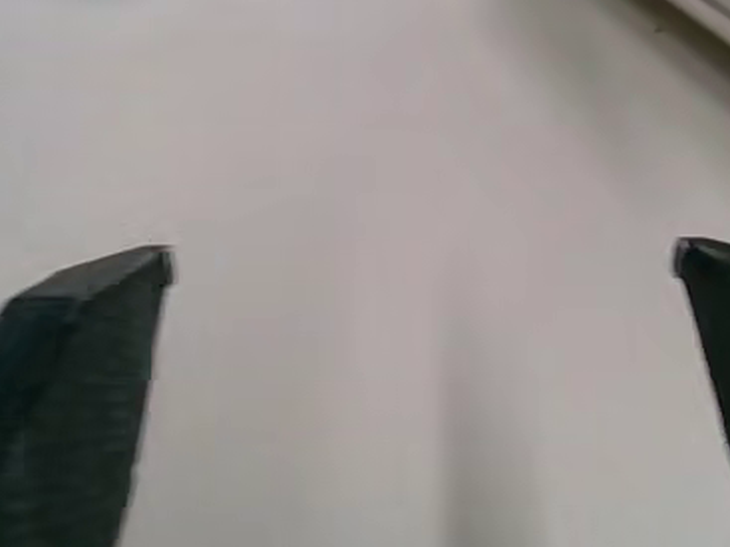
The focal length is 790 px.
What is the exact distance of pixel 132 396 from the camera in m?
0.086

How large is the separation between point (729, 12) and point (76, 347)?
277 mm

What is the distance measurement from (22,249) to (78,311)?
6.30 inches

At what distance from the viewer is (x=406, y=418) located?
0.597 ft

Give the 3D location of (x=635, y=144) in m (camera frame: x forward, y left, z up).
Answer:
(0.265, -0.094, 0.045)

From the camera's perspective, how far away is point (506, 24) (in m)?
0.329

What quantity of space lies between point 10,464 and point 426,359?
0.460ft

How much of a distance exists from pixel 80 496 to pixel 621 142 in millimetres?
235

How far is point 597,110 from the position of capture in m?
0.280

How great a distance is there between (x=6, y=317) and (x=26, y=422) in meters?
0.015

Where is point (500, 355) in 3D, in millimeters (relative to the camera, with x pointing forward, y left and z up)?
(195, -34, -20)

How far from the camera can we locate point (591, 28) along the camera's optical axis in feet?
1.076

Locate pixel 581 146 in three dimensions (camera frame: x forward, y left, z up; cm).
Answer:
(26.3, -7.4, 4.4)

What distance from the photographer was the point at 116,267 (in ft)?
0.292

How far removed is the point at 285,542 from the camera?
0.511ft

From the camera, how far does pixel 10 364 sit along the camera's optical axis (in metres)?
0.068

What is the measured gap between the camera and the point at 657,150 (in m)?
0.263

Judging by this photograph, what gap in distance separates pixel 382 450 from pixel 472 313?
0.157ft
